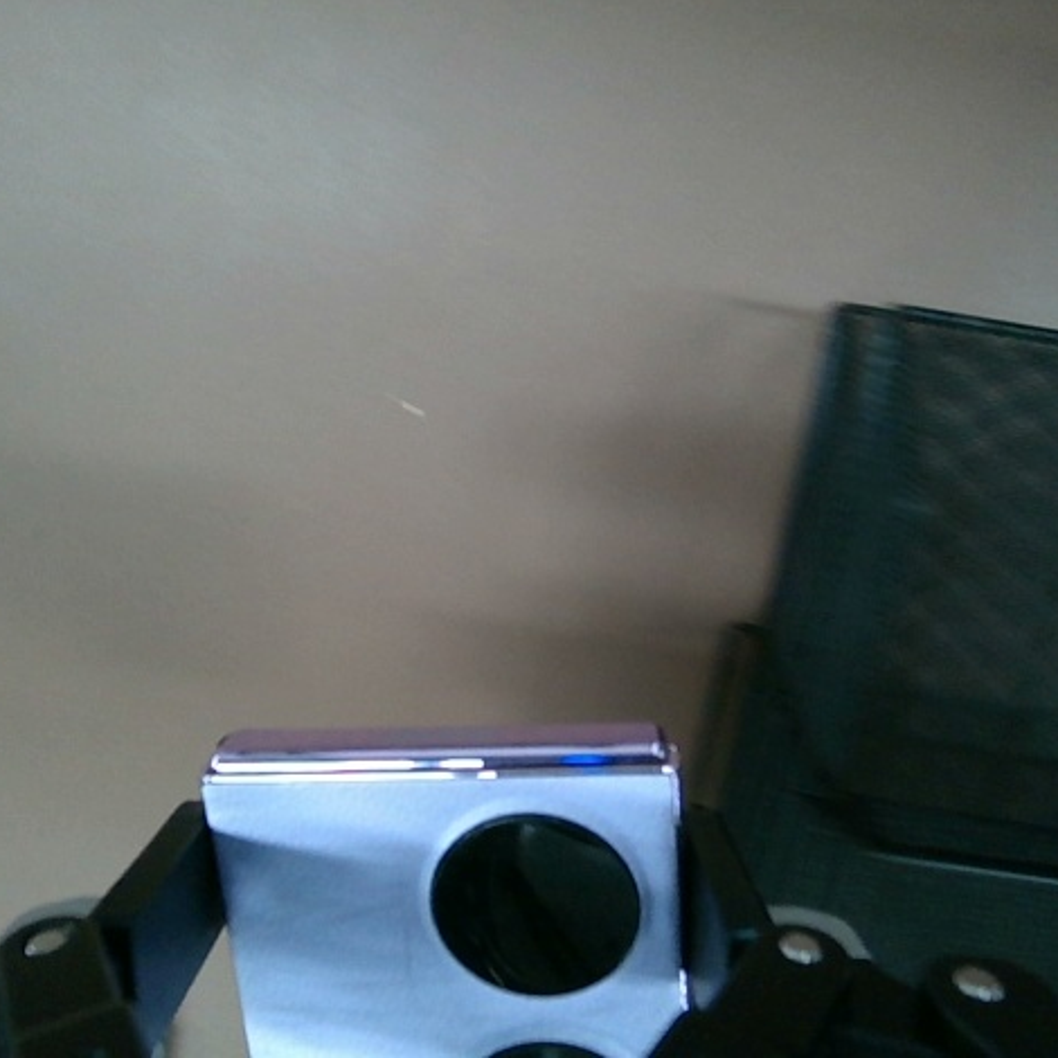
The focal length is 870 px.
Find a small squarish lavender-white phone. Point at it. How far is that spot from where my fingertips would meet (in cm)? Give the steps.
Where the fingertips would meet: pixel (459, 838), depth ≈ 16.4 cm
Small squarish lavender-white phone: pixel (332, 876), depth ≈ 14.0 cm
Forward = object depth - fingertip depth = 14.0 - 16.4 = -2.4 cm
Right of the fingertips ≈ -1.9 cm
Down from the fingertips ≈ -0.2 cm
Straight-line distance = √(forward² + right² + down²) = √((-2.4)² + (-1.9)² + (-0.2)²) = 3.1 cm
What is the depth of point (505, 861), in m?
0.14
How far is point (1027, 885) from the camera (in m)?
0.23
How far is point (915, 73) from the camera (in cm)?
31.4
